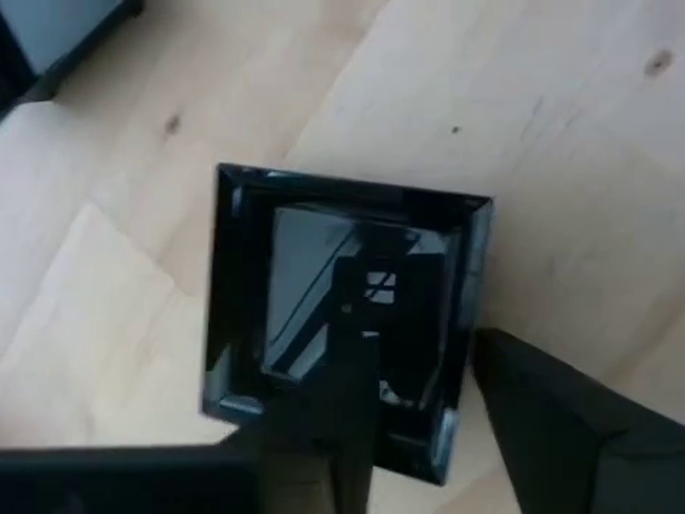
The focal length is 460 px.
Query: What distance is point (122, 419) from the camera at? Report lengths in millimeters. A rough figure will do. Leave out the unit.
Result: 131
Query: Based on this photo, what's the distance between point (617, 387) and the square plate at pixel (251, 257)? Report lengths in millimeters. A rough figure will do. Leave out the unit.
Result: 79
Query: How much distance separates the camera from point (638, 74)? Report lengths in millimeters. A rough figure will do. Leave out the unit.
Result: 80
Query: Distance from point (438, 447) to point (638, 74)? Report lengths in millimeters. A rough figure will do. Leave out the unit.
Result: 80
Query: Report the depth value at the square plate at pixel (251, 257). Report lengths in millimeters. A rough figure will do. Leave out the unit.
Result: 100
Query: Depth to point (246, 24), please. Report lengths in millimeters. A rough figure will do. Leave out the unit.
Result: 107
